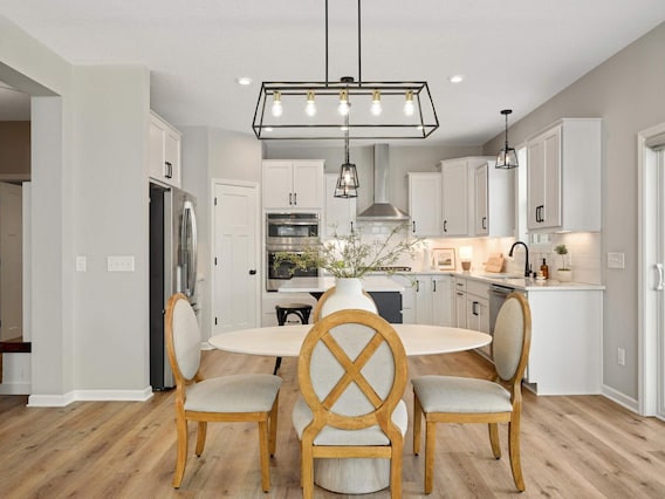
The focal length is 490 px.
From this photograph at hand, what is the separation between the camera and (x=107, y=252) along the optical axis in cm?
386

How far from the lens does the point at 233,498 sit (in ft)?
7.47

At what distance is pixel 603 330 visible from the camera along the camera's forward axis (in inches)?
157

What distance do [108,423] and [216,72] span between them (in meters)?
2.86

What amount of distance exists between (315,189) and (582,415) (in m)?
4.17

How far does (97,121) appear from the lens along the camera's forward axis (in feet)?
12.7

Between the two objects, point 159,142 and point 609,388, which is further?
point 159,142

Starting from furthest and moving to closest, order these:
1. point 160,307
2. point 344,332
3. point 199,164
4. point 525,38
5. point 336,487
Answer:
point 199,164 > point 160,307 > point 525,38 > point 336,487 > point 344,332

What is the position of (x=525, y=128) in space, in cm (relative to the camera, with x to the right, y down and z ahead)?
(218, -137, 555)

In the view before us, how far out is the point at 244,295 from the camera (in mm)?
6196

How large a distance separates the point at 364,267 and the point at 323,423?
0.91m

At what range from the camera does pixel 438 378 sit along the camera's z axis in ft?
8.58

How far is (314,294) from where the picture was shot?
4791 millimetres

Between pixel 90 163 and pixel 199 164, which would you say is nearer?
pixel 90 163

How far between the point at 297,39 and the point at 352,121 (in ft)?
7.75

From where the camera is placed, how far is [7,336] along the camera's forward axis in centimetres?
586

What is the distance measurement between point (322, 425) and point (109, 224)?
2723 millimetres

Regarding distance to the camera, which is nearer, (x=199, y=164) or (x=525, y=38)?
(x=525, y=38)

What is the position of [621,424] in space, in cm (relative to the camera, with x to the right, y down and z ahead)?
(193, 117, 329)

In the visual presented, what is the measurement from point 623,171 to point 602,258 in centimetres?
72

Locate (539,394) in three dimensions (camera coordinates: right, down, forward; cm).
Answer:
(169, 118, 401)

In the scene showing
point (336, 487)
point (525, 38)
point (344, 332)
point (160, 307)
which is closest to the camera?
point (344, 332)

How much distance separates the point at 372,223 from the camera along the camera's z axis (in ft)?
23.3
